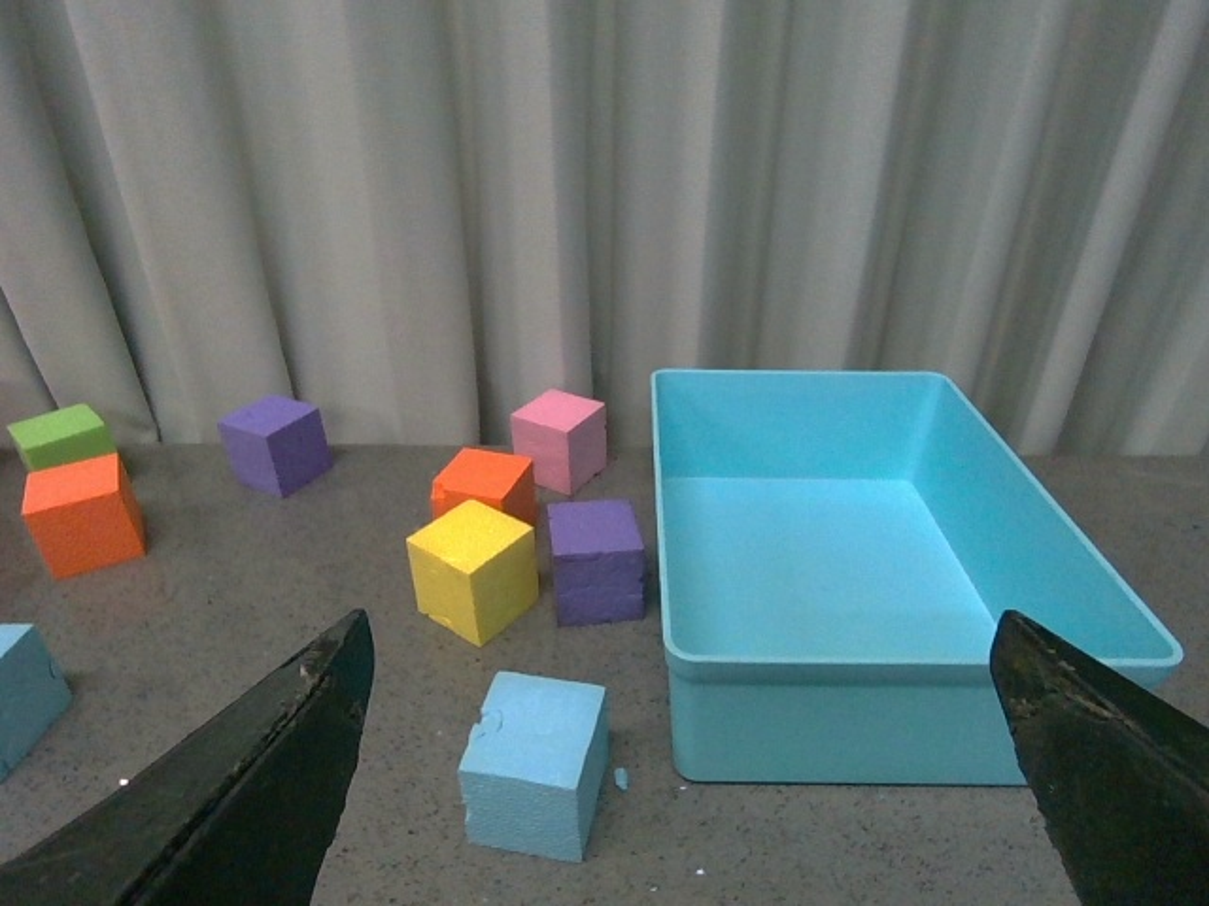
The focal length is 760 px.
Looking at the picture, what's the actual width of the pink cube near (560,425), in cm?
8.2
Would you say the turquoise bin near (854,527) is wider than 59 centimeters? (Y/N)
N
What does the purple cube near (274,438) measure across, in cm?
8.4
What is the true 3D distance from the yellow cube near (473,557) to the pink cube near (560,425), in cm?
19.0
